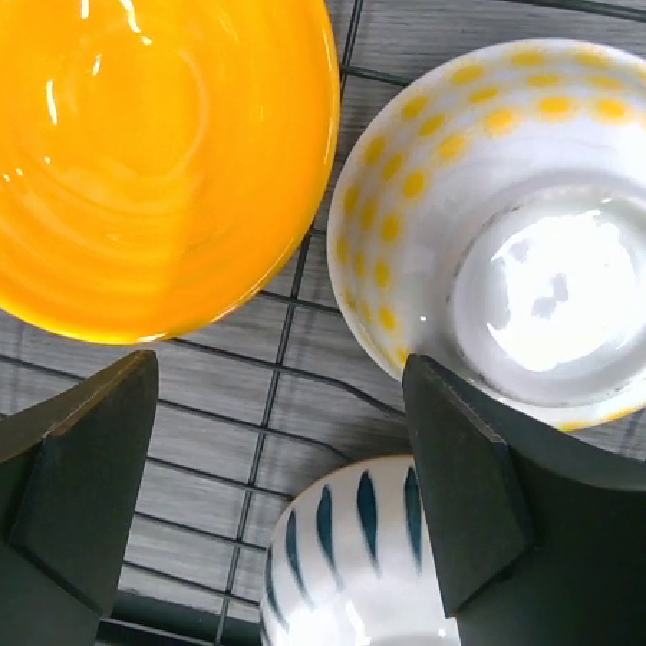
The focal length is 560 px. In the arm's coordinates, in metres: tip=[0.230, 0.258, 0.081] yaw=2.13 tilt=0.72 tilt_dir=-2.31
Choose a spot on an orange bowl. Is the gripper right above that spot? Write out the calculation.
Orange bowl: pixel (105, 129)
Where the gripper would land: (321, 316)
Offset right in the image ≈ -0.064 m
Offset up in the image ≈ 0.065 m
Image right, in the arm's axes = (cos(yaw), sin(yaw)) = (cos(2.13), sin(2.13)) = (-0.531, 0.848)
Image up, in the arm's axes = (-sin(yaw), cos(yaw)) = (-0.848, -0.531)
Move = offset right · image right + offset up · image up = -0.064 · (-0.531, 0.848) + 0.065 · (-0.848, -0.531) = (-0.021, -0.089) m
Goal = tip + move = (0.230, 0.258) + (-0.021, -0.089) = (0.209, 0.169) m
Length of the move = √((-0.021)² + (-0.089)²) = 0.091 m
Lined up (within 0.02 m)? 0.091 ≥ 0.02, so no
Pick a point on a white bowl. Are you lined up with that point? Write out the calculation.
White bowl: pixel (536, 223)
Where the gripper would land: (321, 316)
Offset right in the image ≈ 0.060 m
Offset up in the image ≈ 0.040 m
Image right, in the arm's axes = (cos(yaw), sin(yaw)) = (cos(2.13), sin(2.13)) = (-0.531, 0.848)
Image up, in the arm's axes = (-sin(yaw), cos(yaw)) = (-0.848, -0.531)
Move = offset right · image right + offset up · image up = 0.060 · (-0.531, 0.848) + 0.040 · (-0.848, -0.531) = (-0.066, 0.030) m
Goal = tip + move = (0.230, 0.258) + (-0.066, 0.030) = (0.164, 0.288) m
Length of the move = √((-0.066)² + 0.030²) = 0.072 m
Lined up (within 0.02 m)? 0.072 ≥ 0.02, so no
